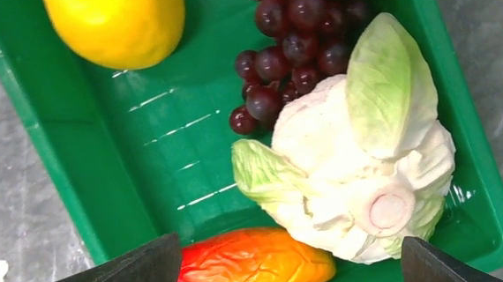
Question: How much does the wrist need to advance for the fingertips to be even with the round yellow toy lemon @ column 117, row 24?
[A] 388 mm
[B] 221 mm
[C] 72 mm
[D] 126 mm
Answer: [D]

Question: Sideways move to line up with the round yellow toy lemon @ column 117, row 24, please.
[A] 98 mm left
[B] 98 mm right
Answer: [A]

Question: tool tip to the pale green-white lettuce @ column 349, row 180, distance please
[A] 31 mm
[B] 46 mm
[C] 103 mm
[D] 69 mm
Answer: [D]

